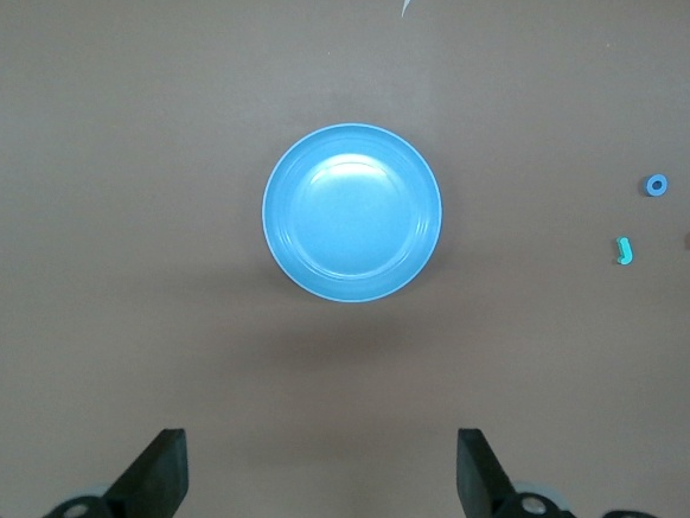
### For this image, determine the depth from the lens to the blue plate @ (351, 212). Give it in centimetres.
It's roughly 52.3 cm from the lens.

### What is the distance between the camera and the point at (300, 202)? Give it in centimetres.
51.9 cm.

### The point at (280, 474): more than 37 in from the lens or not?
no

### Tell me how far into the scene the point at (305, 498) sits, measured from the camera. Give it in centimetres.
Somewhere near 59.3 cm.

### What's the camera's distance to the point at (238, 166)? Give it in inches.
Around 20.4 in.

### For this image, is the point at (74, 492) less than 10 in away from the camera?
no

